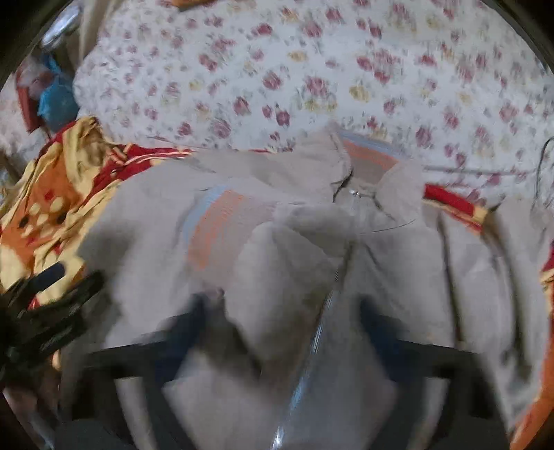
distance from camera to the spot at pixel (x=108, y=330)? [meters] Roughly is fine. -> 0.12
Do you have the jacket in sight? (yes/no) -> yes
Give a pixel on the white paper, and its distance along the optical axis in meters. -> no white paper visible
